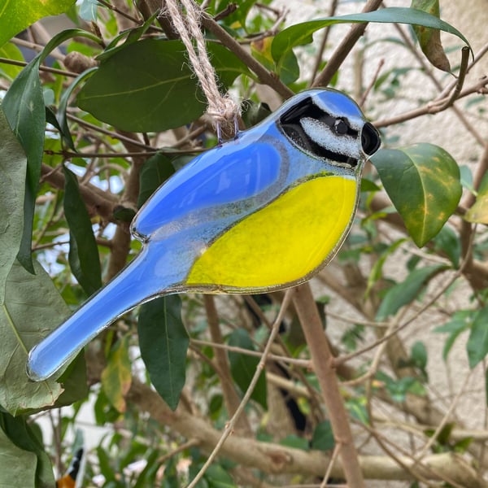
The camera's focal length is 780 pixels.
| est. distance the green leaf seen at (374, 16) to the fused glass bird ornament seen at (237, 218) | 84 millimeters |
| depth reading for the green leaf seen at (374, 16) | 258 millimeters |
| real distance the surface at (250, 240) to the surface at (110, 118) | 84 millimeters |
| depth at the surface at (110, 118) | 288 millimeters |
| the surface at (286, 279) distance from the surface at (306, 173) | 34 millimeters |
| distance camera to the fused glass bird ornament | 237 millimeters |
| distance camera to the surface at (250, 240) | 240 millimeters |
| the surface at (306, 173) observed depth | 240 millimeters |
